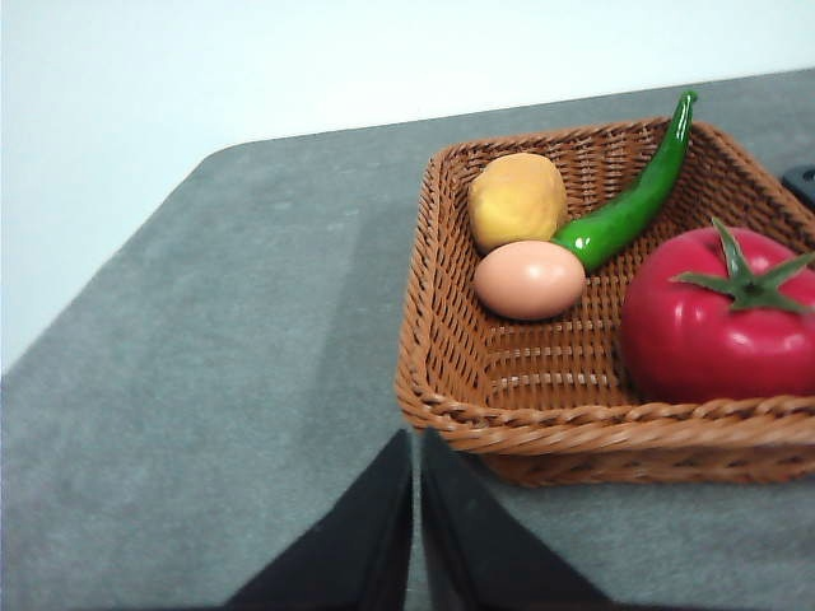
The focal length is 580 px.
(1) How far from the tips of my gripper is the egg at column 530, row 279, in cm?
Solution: 19.3 cm
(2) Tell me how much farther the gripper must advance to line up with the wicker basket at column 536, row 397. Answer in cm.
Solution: 13.9 cm
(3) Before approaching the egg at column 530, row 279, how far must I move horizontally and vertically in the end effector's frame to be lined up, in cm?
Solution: right by 5.8 cm; down by 2.2 cm
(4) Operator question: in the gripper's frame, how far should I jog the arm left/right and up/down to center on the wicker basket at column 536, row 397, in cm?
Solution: right by 5.6 cm; down by 6.7 cm
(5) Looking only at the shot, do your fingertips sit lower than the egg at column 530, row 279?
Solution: yes
